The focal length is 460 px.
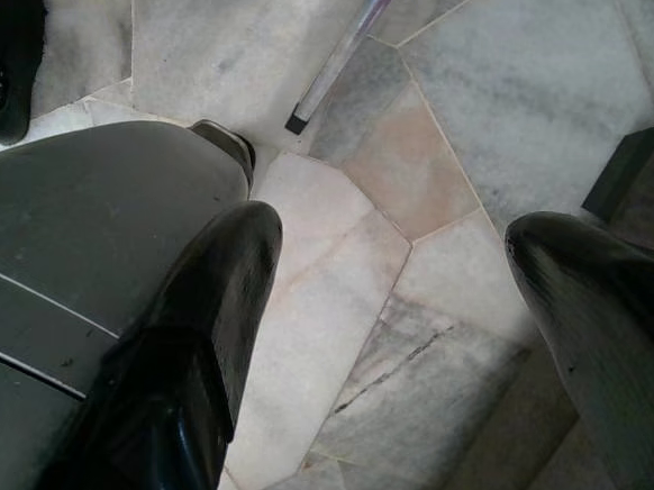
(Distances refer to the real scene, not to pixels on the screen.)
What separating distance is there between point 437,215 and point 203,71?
1.134 feet

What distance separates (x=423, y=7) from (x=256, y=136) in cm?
24.7

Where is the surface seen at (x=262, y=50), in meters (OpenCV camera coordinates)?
(-0.075, -0.225, 0.513)

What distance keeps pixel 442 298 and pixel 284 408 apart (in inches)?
11.27

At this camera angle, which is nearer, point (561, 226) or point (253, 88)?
point (561, 226)

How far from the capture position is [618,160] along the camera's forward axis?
0.572 metres

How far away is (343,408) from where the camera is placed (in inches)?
27.47

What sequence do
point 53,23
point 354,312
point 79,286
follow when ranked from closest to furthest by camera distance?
point 79,286, point 53,23, point 354,312

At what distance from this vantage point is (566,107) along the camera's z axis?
58.1 cm

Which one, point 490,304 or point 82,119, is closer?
point 82,119

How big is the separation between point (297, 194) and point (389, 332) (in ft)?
0.797

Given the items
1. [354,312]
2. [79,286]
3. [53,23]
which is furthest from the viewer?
[354,312]

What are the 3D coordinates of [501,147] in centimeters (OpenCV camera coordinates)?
(22.8, -12.7, 58.7)

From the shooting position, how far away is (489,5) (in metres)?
0.530

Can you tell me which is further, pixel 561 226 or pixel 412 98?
pixel 412 98

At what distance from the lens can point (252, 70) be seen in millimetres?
519

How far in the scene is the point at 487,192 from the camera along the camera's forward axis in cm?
60.4

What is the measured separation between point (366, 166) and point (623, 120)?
1.143 ft

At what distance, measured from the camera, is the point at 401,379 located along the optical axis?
691 millimetres

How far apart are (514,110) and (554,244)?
55.5 cm

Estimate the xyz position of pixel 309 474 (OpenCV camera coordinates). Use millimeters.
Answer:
(-29, 376, 745)

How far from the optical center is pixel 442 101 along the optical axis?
55.9 cm

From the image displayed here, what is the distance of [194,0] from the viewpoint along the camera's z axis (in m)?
0.491
